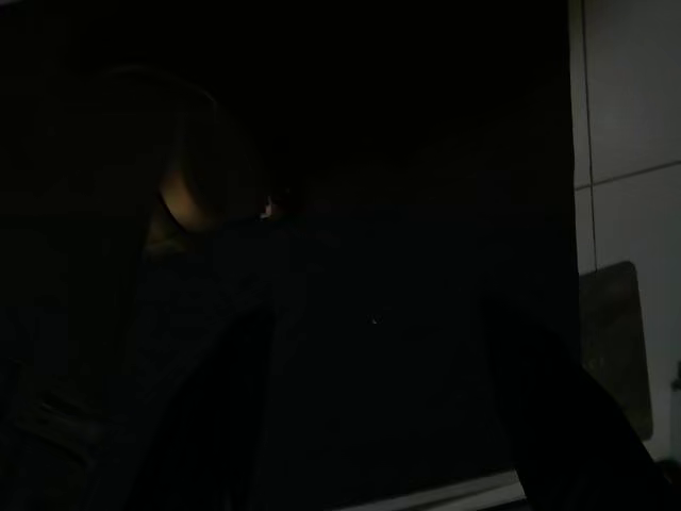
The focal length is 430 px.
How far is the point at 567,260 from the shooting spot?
1.985 feet

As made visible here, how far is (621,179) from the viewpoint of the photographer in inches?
23.46

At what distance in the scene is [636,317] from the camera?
0.68 meters

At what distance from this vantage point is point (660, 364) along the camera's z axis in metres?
0.72

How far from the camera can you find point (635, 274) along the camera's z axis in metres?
0.65

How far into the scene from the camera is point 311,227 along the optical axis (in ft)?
1.75

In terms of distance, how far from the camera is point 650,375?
728 millimetres

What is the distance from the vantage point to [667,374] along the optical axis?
0.73 m
